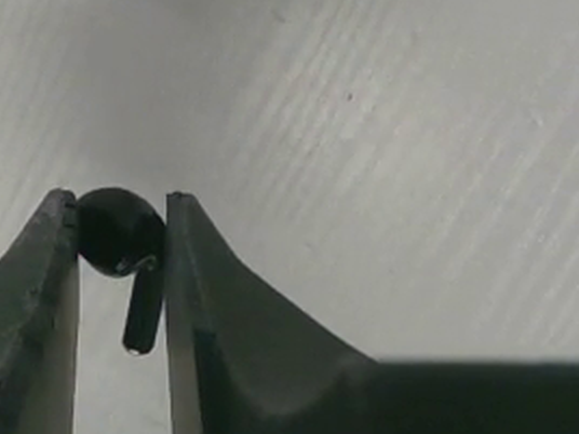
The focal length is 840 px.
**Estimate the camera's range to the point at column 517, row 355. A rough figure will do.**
about 220 mm

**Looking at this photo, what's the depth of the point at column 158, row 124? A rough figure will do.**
about 188 mm

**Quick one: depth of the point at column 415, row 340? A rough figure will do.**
about 215 mm

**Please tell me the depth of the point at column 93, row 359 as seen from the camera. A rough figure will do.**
about 206 mm

